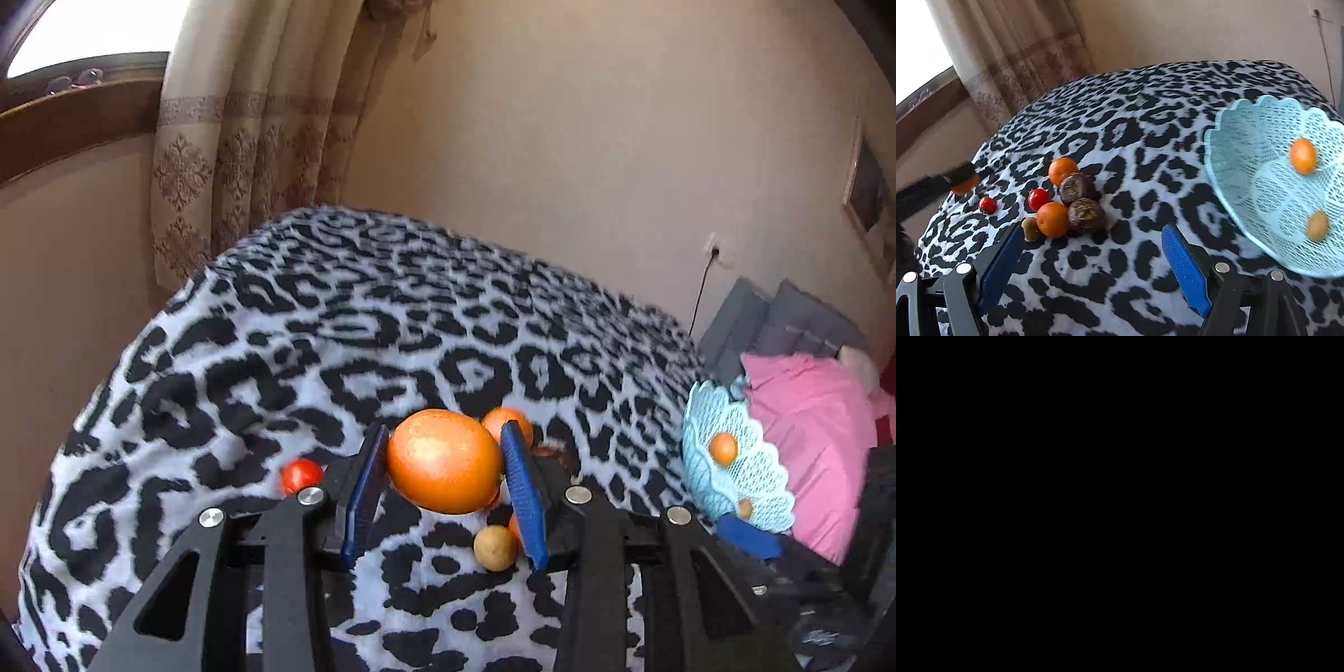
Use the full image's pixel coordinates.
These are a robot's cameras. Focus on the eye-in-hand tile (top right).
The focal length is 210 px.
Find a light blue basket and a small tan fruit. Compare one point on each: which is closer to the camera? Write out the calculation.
Light blue basket: at (1263, 138), depth ≈ 18.6 cm
Small tan fruit: at (1029, 228), depth ≈ 22.3 cm
Comparison: 18.6 < 22.3
Closer to the camera: light blue basket
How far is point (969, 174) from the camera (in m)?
0.20
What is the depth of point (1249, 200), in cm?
16.1
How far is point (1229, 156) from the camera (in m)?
0.18
